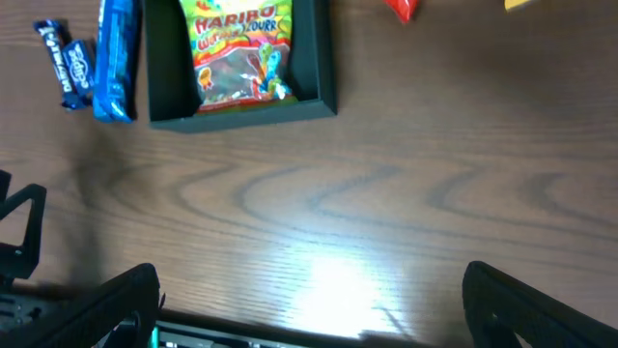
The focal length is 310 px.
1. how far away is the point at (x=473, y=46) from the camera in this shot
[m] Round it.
0.33 metres
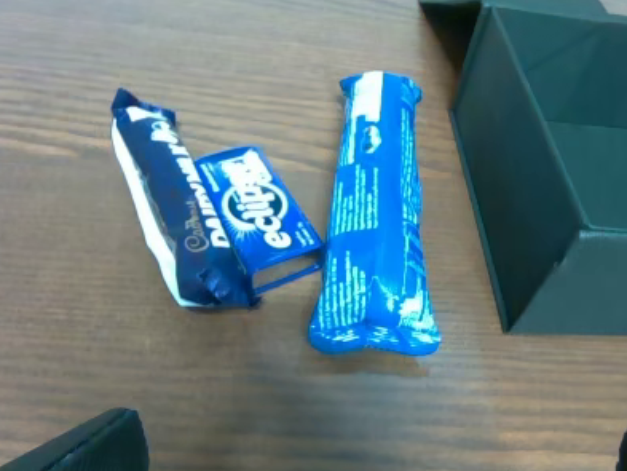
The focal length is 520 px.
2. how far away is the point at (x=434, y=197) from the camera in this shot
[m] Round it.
0.31 metres
